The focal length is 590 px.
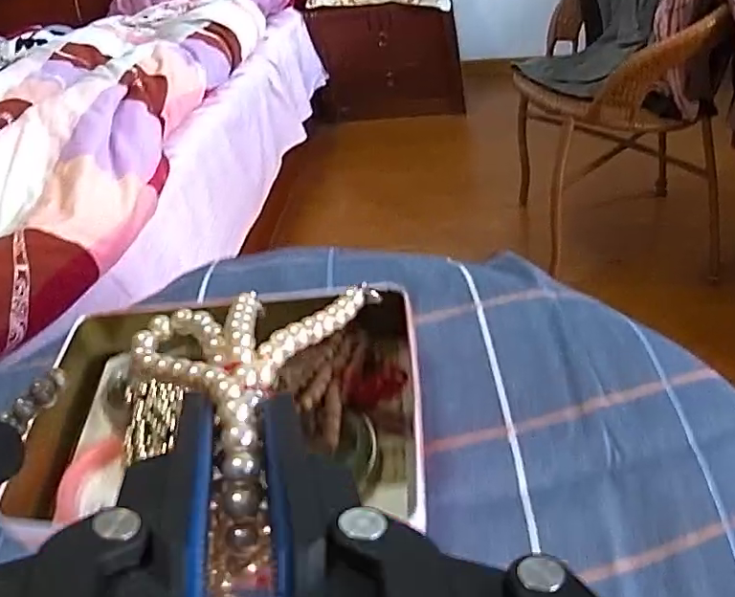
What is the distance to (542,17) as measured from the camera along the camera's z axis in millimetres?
2162

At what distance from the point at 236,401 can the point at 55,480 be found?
0.750ft

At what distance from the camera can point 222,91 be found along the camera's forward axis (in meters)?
1.325

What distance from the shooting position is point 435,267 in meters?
0.403

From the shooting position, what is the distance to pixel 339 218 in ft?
5.499

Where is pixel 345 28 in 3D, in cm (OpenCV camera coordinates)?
(-4.6, -95.1, 193.2)

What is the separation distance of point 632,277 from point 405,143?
39.06 inches

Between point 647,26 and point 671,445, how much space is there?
1.187 metres

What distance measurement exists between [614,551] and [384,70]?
6.624 feet

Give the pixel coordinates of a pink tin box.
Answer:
[405, 376]

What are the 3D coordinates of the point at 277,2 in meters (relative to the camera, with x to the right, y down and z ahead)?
(-0.269, -1.002, 1.797)

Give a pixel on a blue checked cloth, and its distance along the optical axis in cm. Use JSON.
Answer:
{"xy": [630, 472], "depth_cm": 25.6}

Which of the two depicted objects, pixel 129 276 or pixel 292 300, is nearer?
pixel 292 300

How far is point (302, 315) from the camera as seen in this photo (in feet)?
1.087

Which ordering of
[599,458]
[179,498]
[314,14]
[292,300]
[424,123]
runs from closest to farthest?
[179,498]
[599,458]
[292,300]
[314,14]
[424,123]

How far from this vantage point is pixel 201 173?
3.654 feet

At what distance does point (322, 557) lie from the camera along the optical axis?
74 millimetres

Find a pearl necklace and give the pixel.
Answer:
(236, 358)

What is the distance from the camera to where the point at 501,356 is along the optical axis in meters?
0.328

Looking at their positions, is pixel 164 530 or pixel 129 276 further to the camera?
pixel 129 276
